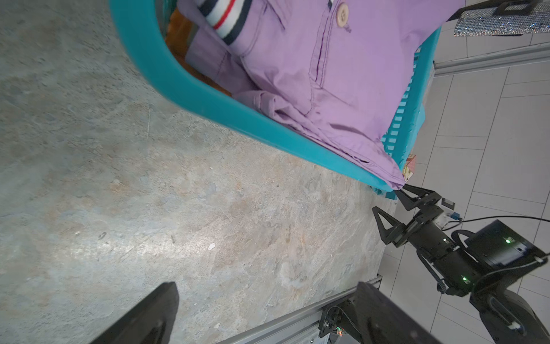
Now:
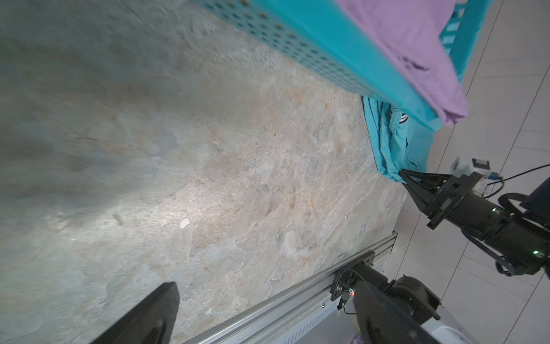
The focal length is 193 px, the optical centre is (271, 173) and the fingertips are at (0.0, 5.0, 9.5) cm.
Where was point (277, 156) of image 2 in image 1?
[278, 201]
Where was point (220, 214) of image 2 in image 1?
[235, 242]
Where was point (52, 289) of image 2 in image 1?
[126, 284]
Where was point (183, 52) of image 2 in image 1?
[228, 137]
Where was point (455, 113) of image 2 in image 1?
[396, 183]
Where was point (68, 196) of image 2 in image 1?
[151, 221]
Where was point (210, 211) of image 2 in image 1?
[229, 239]
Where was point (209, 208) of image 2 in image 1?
[229, 237]
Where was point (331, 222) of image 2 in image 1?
[319, 258]
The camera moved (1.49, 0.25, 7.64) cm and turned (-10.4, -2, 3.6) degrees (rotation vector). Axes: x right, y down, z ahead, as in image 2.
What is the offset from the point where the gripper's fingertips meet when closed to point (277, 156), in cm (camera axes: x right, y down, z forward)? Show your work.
Same point in image 1: (278, 201)
Lens distortion: small
Without the rotation = (278, 201) rotated by (10.4, 2, -3.6) degrees = (285, 165)
Shift in y = 165 − 156 = 9 px, too small to triangulate
Depth by eye ≈ 21.0 cm
Right of the camera = (x − centre x) × depth ÷ focal length = (277 − 271) × 21.0 ÷ 193 = 0.7 cm
Down from the camera = (y − centre y) × depth ÷ focal length = (156 − 173) × 21.0 ÷ 193 = -1.8 cm
Offset = (right, down, depth) − fingertips = (0.7, -1.8, 21.0) − (0.0, 5.0, 9.5) = (0.7, -6.8, 11.5) cm
Between the fingers? no
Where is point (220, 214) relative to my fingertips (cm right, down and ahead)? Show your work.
Same point in image 1: (235, 242)
Lens distortion: small
Without the rotation = (235, 242) rotated by (10.4, 2, -3.6) degrees = (247, 206)
Shift in x = 247 − 220 = 27 px
Pixels from centre = 247 − 271 = -24 px
Depth = (focal length × move right − pixels from centre × move ahead) ÷ shift = (193 × 1.49 − (-24) × 7.64) ÷ 27 = (287.57 − (-183.36)) ÷ 27 = 470.93 ÷ 27 = 17.4 cm
Right of the camera ≈ -4.6 cm
Down from the camera ≈ 3.5 cm
Offset = (right, down, depth) − fingertips = (-4.6, 3.5, 17.4) − (0.0, 5.0, 9.5) = (-4.6, -1.5, 7.9) cm
Between the fingers? no
